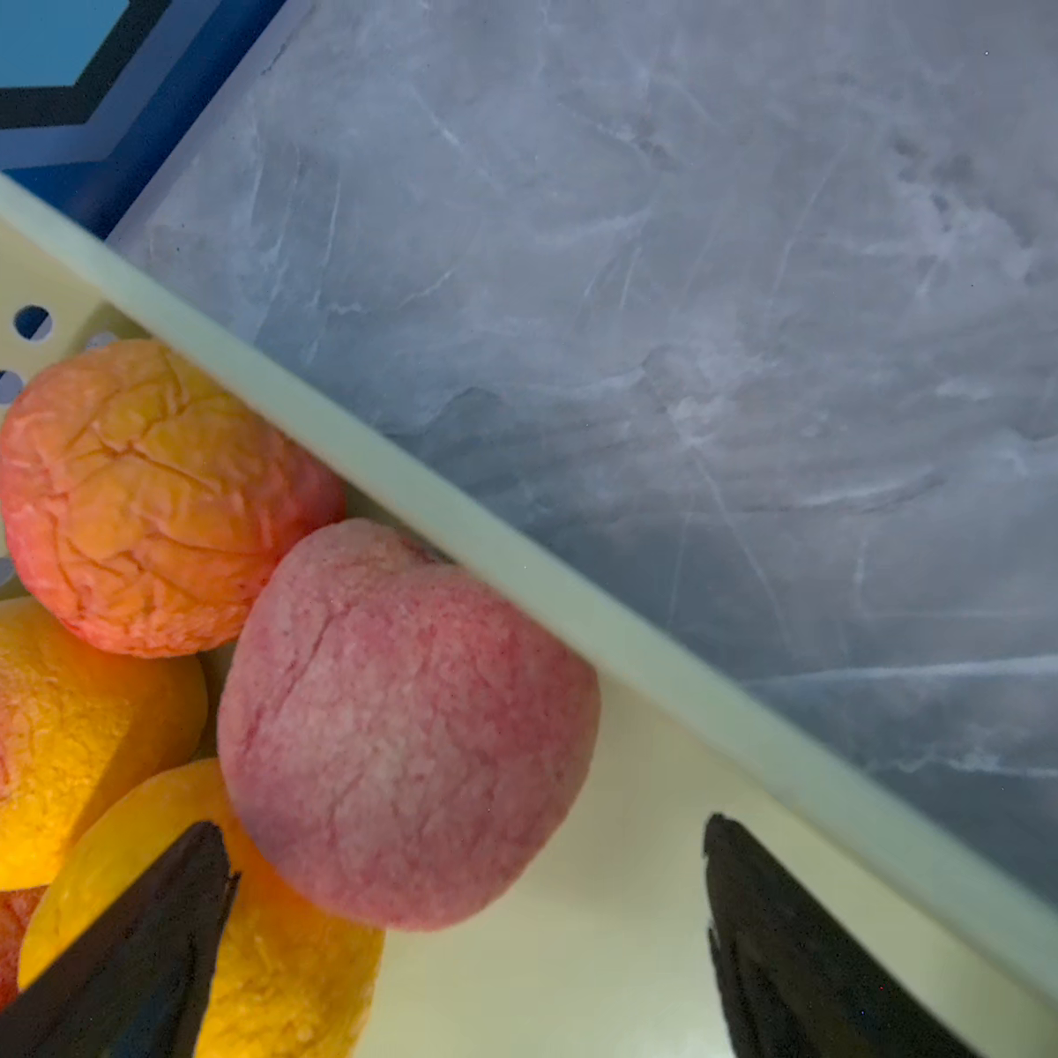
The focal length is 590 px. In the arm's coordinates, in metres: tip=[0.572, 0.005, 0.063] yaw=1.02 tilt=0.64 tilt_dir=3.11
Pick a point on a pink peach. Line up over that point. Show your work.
Pink peach: pixel (406, 726)
Where the gripper would land: (466, 855)
Error right in the picture ≈ -0.004 m
Error up in the picture ≈ 0.022 m
Picture right, in the arm's axes = (cos(yaw), sin(yaw)) = (cos(1.02), sin(1.02)) = (0.523, 0.852)
Picture up, in the arm's axes = (-sin(yaw), cos(yaw)) = (-0.852, 0.523)
Move = error right * picture right + error up * picture up = -0.004 * (0.523, 0.852) + 0.022 * (-0.852, 0.523) = (-0.021, 0.008) m
New position = tip + move = (0.572, 0.005) + (-0.021, 0.008) = (0.551, 0.013) m
Distance to move = sqrt((-0.021)^2 + 0.008^2) = 0.022 m
Lined up before the move (within 0.02 m)? 0.022 >= 0.02, so no
